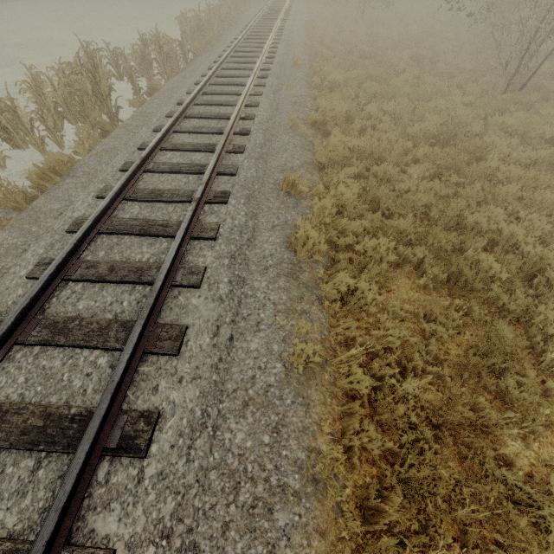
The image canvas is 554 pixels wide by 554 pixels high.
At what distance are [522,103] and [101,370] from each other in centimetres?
1425

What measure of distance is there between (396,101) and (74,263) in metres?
10.2

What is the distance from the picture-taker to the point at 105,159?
21.5 feet

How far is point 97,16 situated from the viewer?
87.3 feet

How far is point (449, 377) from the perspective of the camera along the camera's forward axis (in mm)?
3488

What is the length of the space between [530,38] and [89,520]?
16.0 metres

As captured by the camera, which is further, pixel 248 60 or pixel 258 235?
pixel 248 60

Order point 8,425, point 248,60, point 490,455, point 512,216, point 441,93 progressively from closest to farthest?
point 8,425
point 490,455
point 512,216
point 441,93
point 248,60

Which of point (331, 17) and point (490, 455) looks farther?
point (331, 17)

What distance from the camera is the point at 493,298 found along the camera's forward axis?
4207mm

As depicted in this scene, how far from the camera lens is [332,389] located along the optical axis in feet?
11.2

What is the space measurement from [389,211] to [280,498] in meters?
5.36

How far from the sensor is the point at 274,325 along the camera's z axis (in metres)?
3.65

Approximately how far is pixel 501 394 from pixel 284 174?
17.4 feet

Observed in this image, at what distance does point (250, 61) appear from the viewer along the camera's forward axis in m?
11.6

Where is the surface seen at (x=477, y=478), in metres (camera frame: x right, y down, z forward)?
(2.03, 2.04, 2.81)

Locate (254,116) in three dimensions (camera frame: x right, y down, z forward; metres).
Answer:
(-0.64, -4.49, 7.75)

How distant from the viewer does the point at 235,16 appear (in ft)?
68.2

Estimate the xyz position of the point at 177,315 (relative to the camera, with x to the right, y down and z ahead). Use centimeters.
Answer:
(-128, 49, 356)

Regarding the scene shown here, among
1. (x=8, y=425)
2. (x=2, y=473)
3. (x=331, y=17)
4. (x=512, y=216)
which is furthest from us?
(x=331, y=17)

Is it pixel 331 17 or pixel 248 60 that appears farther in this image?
pixel 331 17

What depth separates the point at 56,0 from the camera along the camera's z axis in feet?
110

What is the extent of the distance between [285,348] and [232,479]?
142 centimetres
